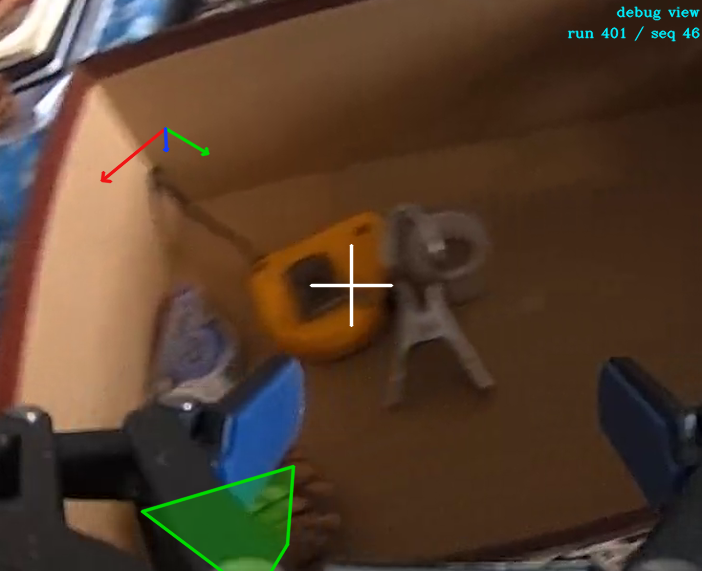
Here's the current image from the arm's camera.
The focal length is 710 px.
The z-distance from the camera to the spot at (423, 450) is 291 mm.
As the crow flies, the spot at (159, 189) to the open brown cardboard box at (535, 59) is 208 mm.
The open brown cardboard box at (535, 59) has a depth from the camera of 317 mm.
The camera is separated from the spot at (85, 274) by 297 mm.
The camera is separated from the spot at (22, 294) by 252 mm.
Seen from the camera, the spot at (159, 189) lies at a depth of 376 mm.
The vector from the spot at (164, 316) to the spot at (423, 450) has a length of 146 mm.
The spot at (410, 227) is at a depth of 302 mm.
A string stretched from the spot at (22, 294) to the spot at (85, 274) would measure 46 mm.
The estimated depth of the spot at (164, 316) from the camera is 351 mm.
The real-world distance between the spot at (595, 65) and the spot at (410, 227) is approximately 125 mm.
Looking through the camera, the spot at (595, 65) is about 320 mm away.
